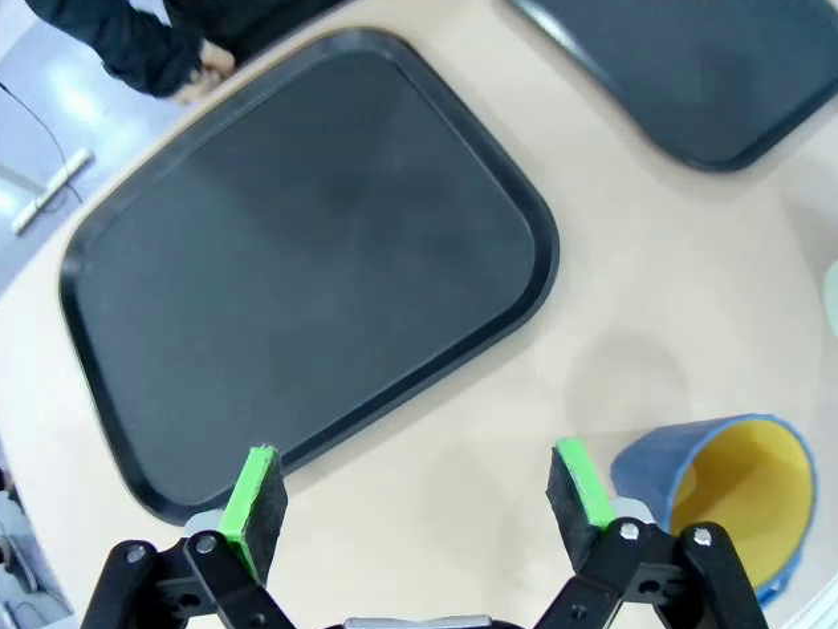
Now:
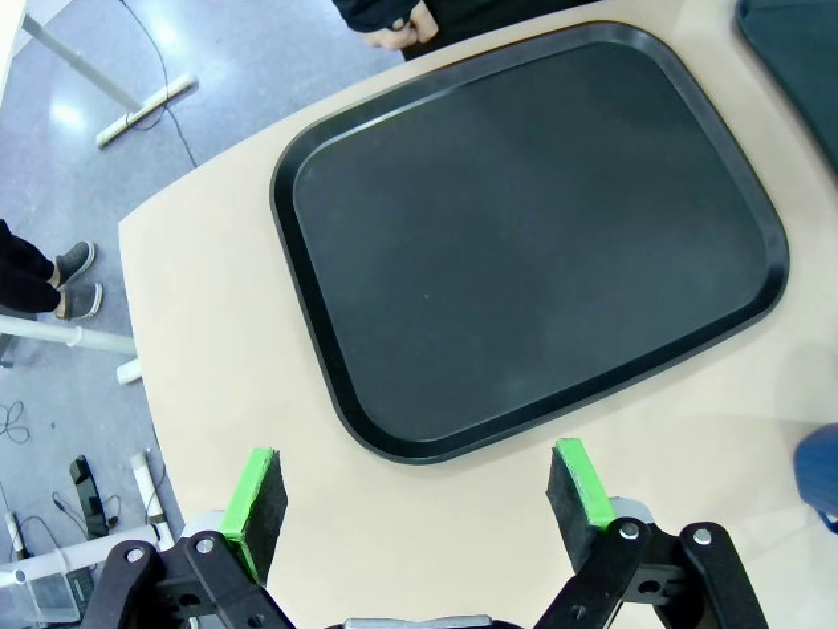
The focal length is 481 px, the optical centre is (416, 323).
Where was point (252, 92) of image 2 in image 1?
hidden
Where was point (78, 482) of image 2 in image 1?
hidden
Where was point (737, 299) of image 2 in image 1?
[496, 302]
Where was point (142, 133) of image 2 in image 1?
[52, 214]
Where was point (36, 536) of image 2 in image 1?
[31, 622]
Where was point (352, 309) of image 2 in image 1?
[126, 387]
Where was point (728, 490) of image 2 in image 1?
[526, 520]
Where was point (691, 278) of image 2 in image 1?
[432, 291]
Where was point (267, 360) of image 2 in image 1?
[80, 441]
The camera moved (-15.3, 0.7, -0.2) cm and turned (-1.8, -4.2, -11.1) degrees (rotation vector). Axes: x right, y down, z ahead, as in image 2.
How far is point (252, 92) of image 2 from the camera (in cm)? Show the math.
Match in image 1: hidden, so can't triangulate
Depth ≈ 145.6 cm
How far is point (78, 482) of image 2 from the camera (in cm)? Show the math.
Match in image 1: hidden, so can't triangulate
Depth ≈ 132.6 cm
